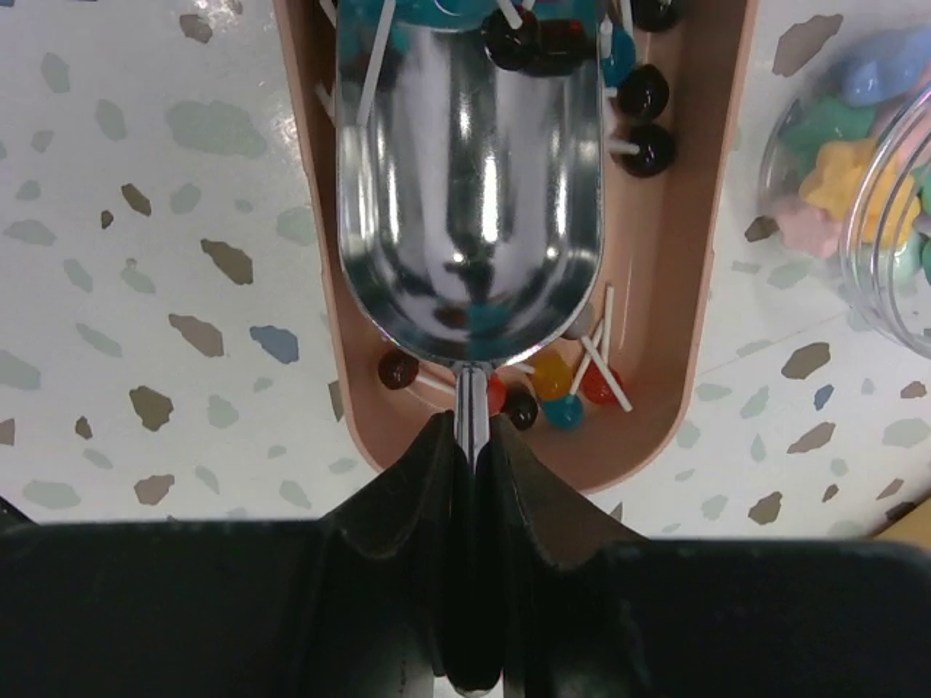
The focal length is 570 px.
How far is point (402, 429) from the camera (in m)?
0.190
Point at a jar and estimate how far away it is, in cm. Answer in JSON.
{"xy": [845, 175], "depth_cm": 15.1}
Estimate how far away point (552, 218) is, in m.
0.140
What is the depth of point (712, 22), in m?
0.134
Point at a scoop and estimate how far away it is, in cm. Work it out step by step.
Location: (470, 163)
Edges: (468, 31), (468, 461)
Size in pixels = 461 - 31 = 430 px
Physical size ≈ 10.0 cm
Distance from the camera = focal length * physical size / size in pixels = 570 * 10.0 / 430 = 13.3 cm
